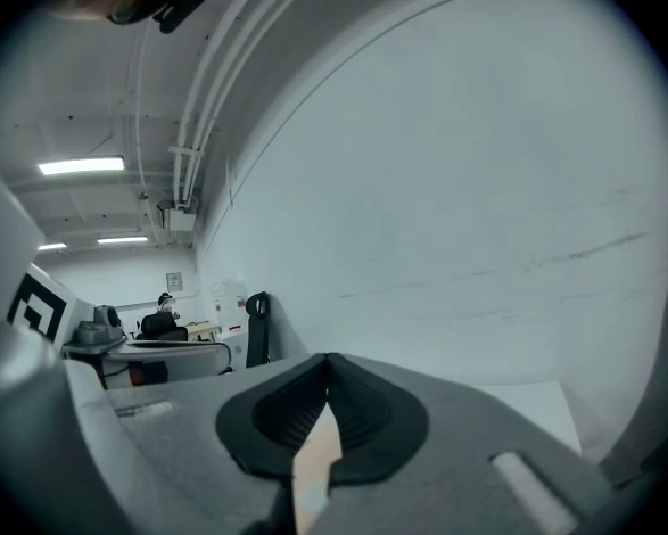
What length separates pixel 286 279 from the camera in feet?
3.165

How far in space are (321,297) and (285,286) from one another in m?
0.306

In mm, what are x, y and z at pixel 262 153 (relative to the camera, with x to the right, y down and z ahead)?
(-541, -875, 1102)

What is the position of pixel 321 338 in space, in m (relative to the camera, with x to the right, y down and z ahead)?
(-0.060, 0.348, 0.801)

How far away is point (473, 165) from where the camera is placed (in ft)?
1.148

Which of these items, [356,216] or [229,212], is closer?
[356,216]

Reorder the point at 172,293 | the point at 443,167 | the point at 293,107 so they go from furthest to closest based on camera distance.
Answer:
the point at 172,293, the point at 293,107, the point at 443,167

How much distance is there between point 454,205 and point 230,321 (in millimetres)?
1667

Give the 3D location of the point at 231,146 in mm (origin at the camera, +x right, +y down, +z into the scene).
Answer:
(-1234, -1478, 1626)

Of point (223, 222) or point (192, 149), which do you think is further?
point (223, 222)

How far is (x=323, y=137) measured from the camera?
2.280 feet

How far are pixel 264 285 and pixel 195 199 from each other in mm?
2927

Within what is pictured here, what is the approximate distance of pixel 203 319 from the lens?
3.824 metres

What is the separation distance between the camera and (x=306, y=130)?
0.771 meters

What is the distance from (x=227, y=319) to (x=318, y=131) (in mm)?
1534

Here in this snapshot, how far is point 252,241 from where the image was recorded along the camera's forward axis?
4.131 feet

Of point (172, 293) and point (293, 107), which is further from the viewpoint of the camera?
point (172, 293)

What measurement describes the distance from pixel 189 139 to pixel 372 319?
2.356m

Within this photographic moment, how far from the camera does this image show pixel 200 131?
3.725ft

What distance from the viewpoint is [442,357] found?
0.443 m

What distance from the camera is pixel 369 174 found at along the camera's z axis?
569mm

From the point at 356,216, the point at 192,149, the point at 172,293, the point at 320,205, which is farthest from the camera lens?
the point at 172,293

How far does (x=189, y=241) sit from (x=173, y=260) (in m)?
0.683
